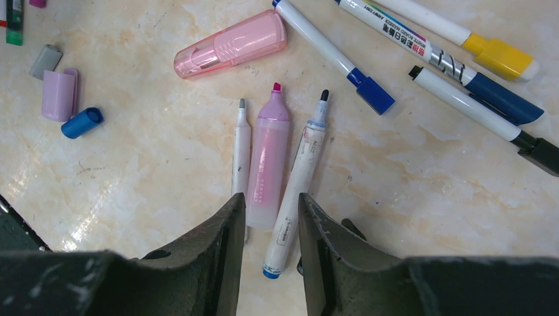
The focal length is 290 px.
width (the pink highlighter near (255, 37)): 2.5cm.
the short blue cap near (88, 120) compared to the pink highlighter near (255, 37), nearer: The pink highlighter.
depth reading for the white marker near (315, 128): 18.8cm.
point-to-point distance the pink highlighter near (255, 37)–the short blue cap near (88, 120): 15.2cm.
